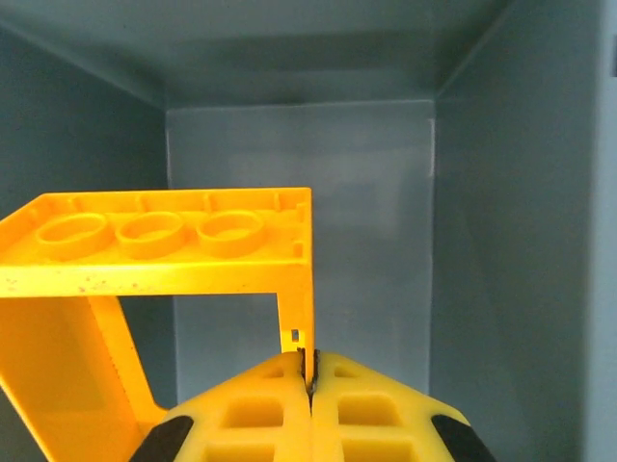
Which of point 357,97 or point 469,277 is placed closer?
point 469,277

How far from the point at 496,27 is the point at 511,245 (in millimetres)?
61

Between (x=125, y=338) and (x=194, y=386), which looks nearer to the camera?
(x=125, y=338)

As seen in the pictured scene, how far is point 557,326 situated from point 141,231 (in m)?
0.086

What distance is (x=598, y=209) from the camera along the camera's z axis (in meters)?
0.068

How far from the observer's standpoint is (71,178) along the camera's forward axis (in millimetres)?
126

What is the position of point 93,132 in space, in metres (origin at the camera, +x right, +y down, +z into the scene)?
(-0.076, -0.036, 0.135)

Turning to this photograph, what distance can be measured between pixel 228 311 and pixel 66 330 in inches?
4.18

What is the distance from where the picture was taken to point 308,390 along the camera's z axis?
72mm

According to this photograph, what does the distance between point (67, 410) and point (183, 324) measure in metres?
0.106

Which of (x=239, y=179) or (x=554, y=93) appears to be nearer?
(x=554, y=93)

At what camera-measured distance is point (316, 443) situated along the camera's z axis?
55 millimetres

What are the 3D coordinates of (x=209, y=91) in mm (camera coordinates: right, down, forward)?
(-40, -60, 161)

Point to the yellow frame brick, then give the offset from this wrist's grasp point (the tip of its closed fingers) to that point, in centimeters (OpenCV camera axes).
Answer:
(145,274), offset (-2.7, -2.8, -3.3)

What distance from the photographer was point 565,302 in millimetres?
76

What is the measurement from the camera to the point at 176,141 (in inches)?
7.44

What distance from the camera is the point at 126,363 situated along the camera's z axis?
11.1 cm

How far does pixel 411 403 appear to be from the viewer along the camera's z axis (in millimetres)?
65
